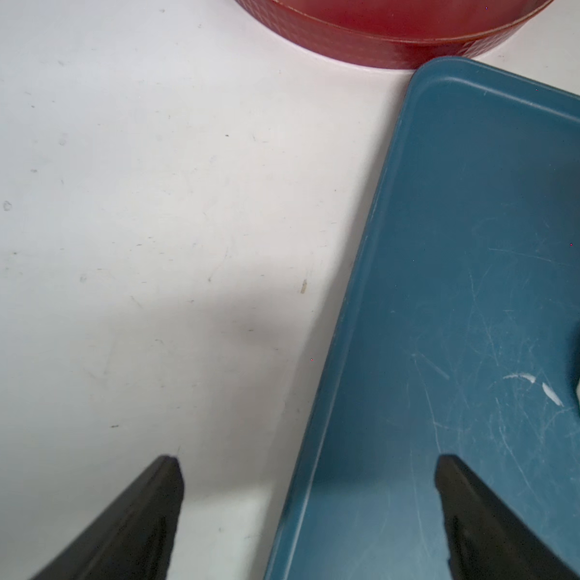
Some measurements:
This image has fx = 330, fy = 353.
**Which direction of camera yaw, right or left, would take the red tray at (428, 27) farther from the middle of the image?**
left

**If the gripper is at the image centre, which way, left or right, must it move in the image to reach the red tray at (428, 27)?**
right

